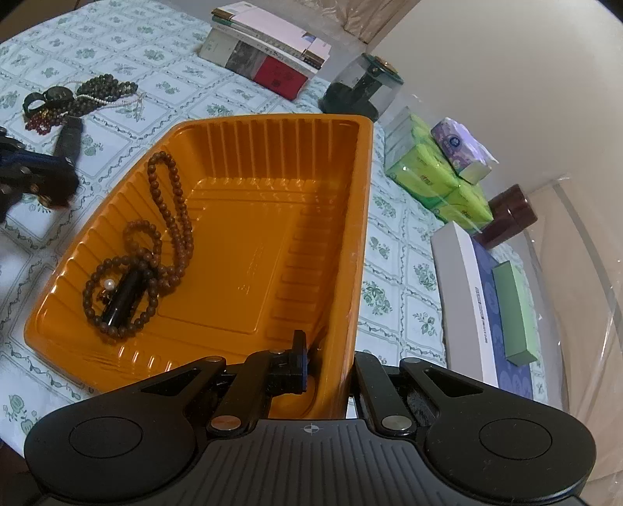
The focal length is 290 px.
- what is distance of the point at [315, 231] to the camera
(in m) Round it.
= 0.24
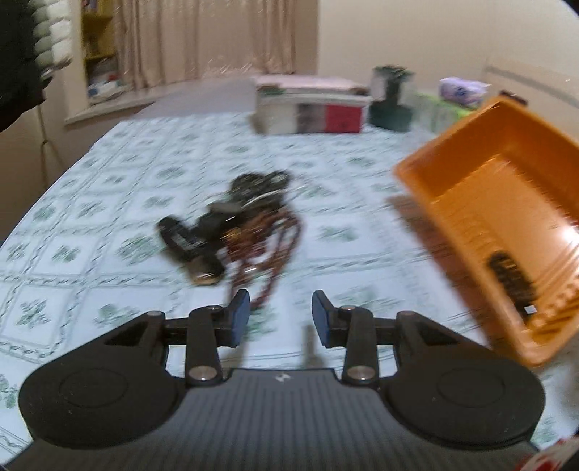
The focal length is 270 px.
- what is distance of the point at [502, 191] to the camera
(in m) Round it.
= 0.25
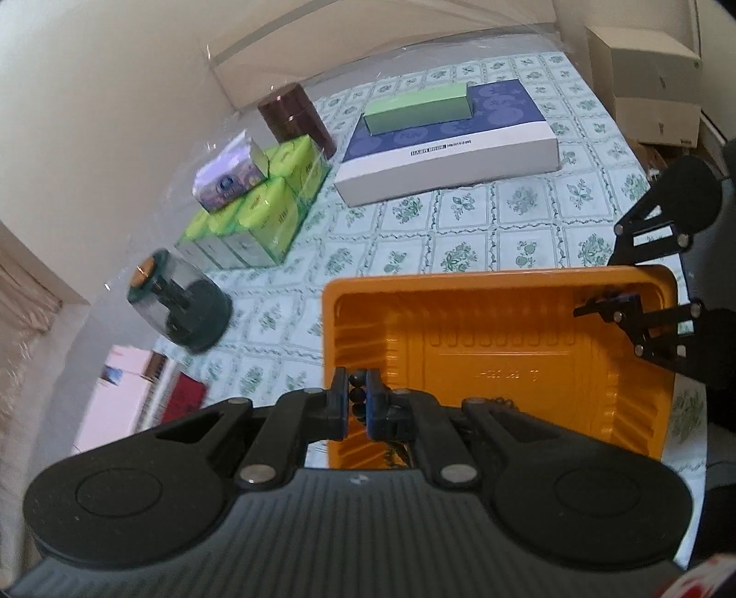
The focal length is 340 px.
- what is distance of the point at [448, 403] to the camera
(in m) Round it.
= 0.28
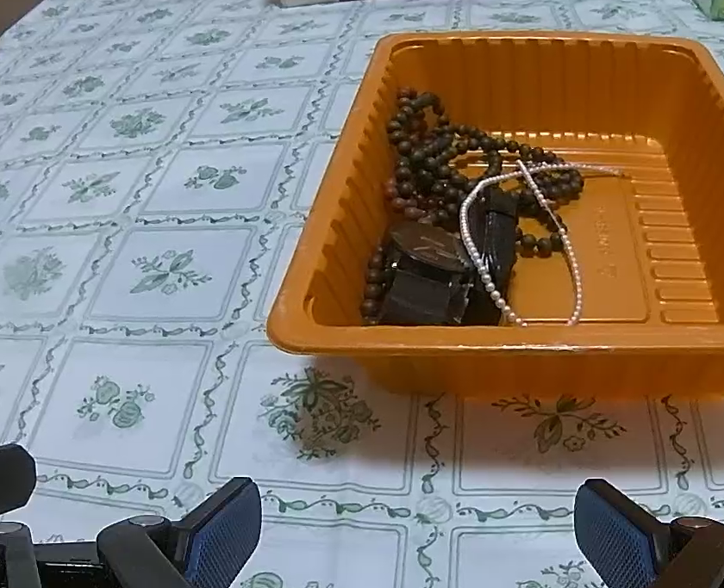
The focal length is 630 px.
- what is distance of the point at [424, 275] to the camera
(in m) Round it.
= 0.24
